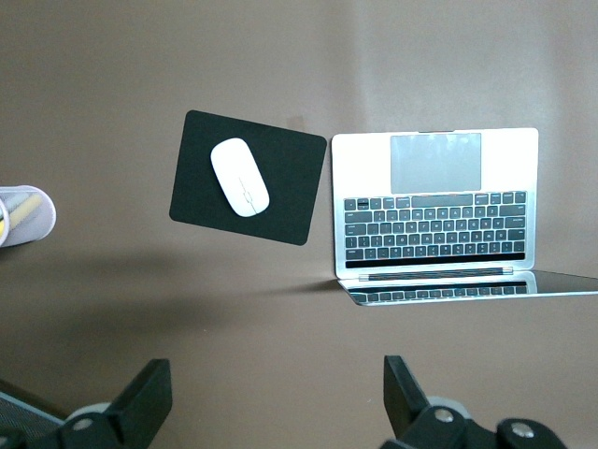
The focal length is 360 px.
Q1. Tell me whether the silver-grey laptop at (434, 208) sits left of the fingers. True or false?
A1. False.

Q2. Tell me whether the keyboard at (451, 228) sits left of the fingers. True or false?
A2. False.

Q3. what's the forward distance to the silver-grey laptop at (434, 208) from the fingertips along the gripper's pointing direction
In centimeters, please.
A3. Still 37.4 cm.

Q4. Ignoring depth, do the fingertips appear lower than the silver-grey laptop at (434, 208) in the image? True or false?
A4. True.

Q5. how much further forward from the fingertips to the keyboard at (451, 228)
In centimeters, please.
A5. Roughly 37.6 cm ahead of the tips.

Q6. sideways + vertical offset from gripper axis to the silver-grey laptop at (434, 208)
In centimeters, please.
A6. It's 20.5 cm right and 6.0 cm up in the gripper's frame.

